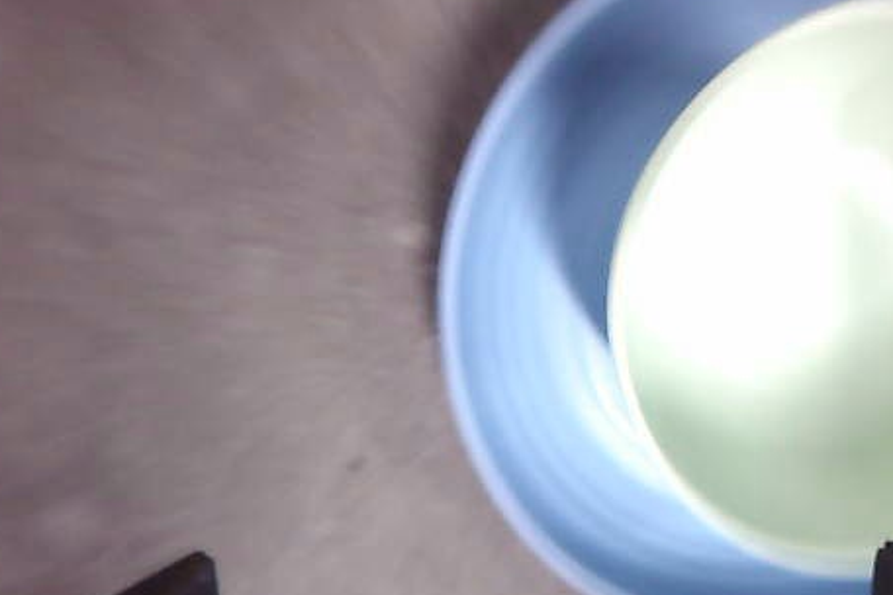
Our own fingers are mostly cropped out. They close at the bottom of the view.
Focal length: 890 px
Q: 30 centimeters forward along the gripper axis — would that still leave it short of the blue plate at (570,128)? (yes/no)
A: no
